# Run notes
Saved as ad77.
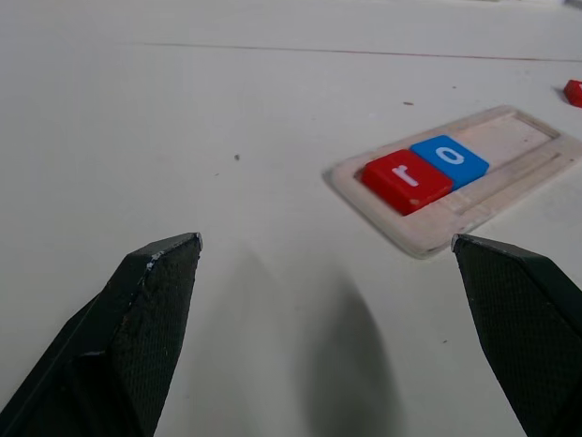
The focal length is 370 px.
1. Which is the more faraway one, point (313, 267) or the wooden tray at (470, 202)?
The wooden tray at (470, 202)
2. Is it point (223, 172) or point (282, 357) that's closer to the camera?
Point (282, 357)
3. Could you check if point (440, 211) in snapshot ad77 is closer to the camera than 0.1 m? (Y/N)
N
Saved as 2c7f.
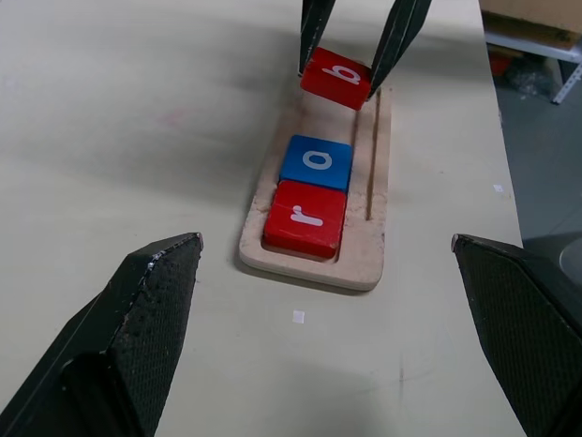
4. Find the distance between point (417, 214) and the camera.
0.172 m
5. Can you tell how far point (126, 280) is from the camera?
0.069 m
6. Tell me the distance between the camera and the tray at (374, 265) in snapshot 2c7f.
0.140 m
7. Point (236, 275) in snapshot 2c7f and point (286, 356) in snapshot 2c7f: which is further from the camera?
Point (236, 275) in snapshot 2c7f
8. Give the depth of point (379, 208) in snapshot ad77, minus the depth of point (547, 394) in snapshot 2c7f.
0.095 m
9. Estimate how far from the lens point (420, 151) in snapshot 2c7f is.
0.202 m
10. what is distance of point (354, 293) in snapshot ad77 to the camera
0.127 m
